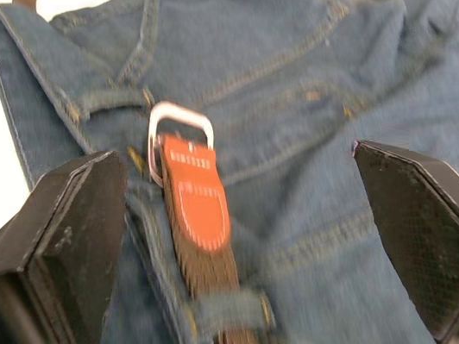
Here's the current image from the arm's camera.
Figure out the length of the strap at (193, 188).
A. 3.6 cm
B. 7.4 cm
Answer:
B.
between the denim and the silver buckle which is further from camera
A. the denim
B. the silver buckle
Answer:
A.
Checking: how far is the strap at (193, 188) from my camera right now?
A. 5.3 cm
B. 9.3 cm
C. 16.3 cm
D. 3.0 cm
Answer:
C.
